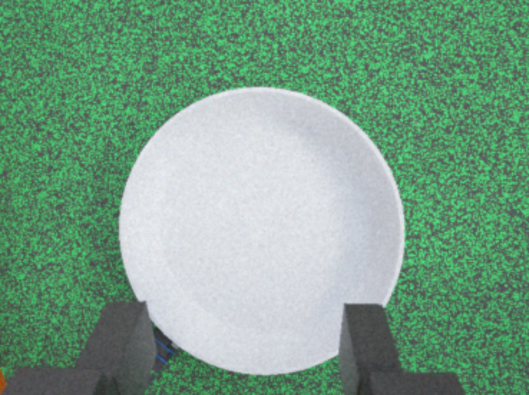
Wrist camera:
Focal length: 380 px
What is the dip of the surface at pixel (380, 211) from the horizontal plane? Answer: approx. 58 degrees
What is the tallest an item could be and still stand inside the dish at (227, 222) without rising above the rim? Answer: approx. 2 centimetres
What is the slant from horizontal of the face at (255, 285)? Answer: approx. 0 degrees
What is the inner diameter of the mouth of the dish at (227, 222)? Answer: approx. 14 centimetres
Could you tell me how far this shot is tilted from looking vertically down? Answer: approx. 9 degrees
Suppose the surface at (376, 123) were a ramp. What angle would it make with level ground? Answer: approx. 0 degrees
